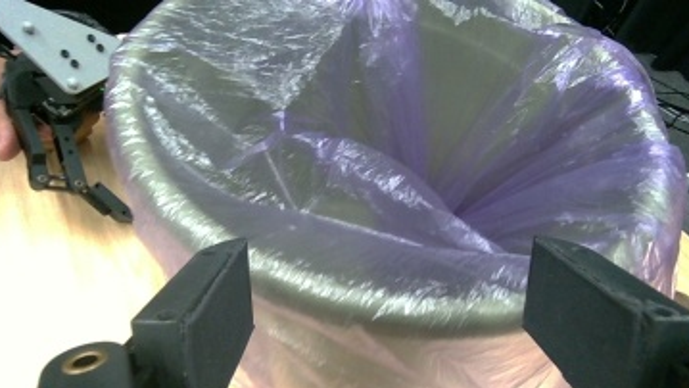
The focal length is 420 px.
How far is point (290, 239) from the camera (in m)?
0.13
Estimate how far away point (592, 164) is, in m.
0.18
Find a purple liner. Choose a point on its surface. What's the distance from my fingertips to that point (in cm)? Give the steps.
Where the fingertips would meet: pixel (383, 262), depth ~ 11.2 cm
Purple liner: pixel (405, 183), depth ~ 15.3 cm
Ahead = object depth - fingertip depth = 15.3 - 11.2 = 4.1 cm
Right of the fingertips ~ 1.2 cm
Down from the fingertips ~ -2.6 cm
Distance = sqrt(ahead**2 + right**2 + down**2) = sqrt(4.1**2 + 1.2**2 + (-2.6)**2) = 5.0 cm
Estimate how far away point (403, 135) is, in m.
0.24
